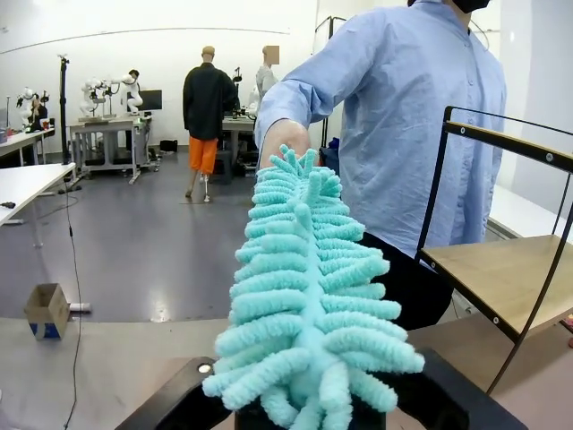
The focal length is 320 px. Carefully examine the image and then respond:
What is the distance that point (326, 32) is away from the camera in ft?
12.051

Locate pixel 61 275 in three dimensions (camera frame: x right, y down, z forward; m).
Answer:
(-1.896, 0.357, 2.158)

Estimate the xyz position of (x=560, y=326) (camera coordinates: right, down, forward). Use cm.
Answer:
(56.2, 19.9, 49.2)

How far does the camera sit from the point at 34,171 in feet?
4.317

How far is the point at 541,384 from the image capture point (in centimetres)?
36.5

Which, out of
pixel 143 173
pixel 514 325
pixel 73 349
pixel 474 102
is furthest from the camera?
pixel 143 173

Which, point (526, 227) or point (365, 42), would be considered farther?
point (526, 227)

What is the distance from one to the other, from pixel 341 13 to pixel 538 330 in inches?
249.57

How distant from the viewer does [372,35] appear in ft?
1.646

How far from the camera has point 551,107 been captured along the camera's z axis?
149.1 cm

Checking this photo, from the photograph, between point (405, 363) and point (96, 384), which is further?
point (96, 384)

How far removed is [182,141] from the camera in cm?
630.7

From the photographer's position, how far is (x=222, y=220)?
338.1 centimetres

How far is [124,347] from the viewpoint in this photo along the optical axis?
1.600 metres

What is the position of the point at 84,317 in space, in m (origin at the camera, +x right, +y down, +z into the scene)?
(-1.380, 0.567, 1.781)

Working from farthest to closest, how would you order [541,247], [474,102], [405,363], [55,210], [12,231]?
[55,210]
[12,231]
[474,102]
[541,247]
[405,363]

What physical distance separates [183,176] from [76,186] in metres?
1.748

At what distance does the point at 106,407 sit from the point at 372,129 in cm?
159.1

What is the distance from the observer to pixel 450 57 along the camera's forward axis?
514mm

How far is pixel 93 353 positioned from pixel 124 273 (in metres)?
0.908

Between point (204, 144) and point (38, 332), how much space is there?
265.1 centimetres

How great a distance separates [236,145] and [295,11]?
10.405 feet

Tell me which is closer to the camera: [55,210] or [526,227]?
[526,227]
